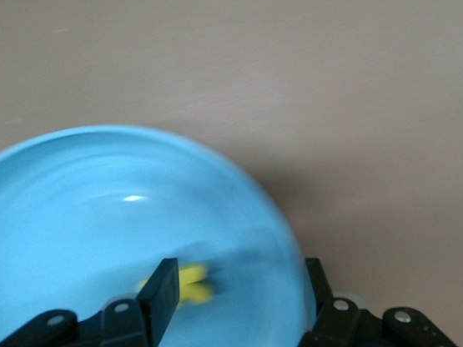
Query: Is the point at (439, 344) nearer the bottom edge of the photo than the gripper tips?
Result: yes
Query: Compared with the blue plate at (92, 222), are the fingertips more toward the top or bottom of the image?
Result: bottom
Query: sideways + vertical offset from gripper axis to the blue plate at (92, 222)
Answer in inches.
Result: left by 3.3 and up by 0.8
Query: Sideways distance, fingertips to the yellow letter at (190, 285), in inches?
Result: left by 1.2
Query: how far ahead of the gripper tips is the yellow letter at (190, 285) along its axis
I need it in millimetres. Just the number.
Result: 15
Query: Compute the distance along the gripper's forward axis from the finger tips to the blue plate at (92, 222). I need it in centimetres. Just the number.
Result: 1.6
